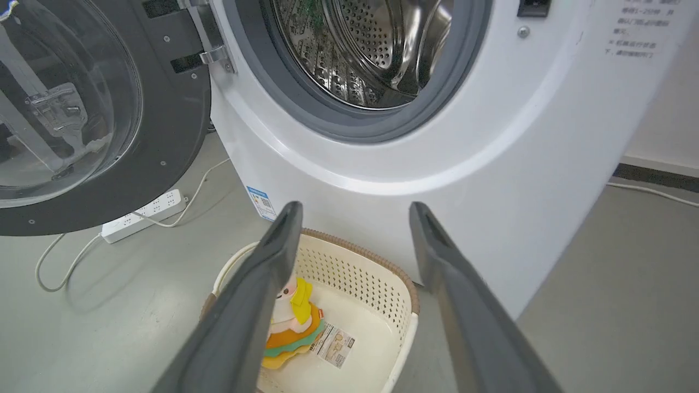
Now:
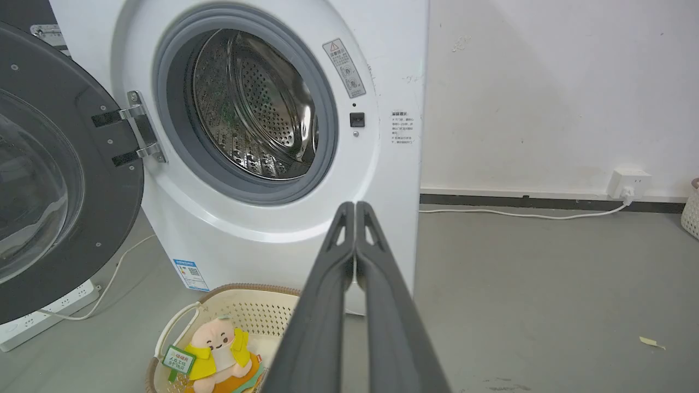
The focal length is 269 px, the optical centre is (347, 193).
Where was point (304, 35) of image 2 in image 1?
out of view
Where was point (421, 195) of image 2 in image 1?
hidden
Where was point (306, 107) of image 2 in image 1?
[416, 10]
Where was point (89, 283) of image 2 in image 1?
[178, 193]
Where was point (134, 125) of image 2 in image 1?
[197, 19]
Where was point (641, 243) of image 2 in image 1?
out of view
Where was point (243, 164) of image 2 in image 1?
[327, 86]
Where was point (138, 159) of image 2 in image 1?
[203, 65]
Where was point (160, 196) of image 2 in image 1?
[230, 114]
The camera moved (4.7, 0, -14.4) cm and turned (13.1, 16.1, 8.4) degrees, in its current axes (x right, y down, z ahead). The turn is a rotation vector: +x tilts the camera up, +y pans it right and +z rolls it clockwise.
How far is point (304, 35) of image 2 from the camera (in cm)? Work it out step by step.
In image 1: out of view, so can't triangulate
Estimated depth ≈ 36.2 cm
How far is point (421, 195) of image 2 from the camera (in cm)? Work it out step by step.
In image 1: hidden, so can't triangulate
Estimated depth ≈ 99.2 cm
